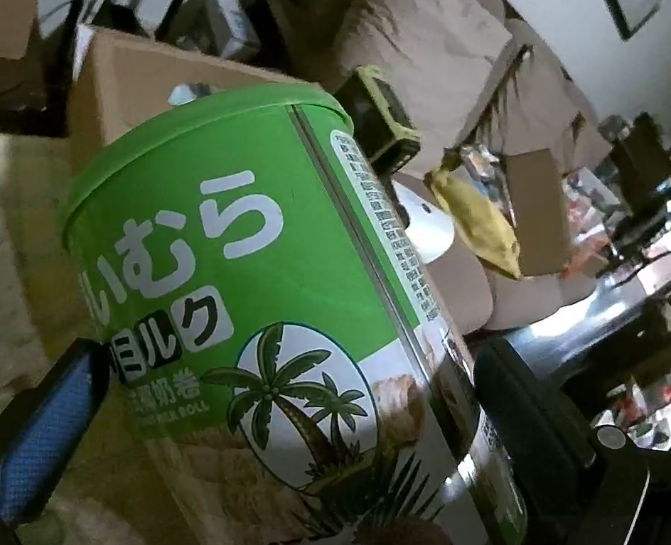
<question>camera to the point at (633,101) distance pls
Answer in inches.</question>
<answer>The depth is 86.8 in.</answer>
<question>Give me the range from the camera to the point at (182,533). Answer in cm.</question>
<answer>About 21.7 cm from the camera.</answer>
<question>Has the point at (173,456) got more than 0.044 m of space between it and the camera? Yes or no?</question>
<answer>yes</answer>
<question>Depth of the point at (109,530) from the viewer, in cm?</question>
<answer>It's about 19.3 cm away.</answer>
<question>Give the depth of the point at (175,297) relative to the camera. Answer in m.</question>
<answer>I'd say 0.090 m.</answer>
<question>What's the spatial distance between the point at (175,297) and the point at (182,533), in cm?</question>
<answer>Roughly 20.6 cm.</answer>
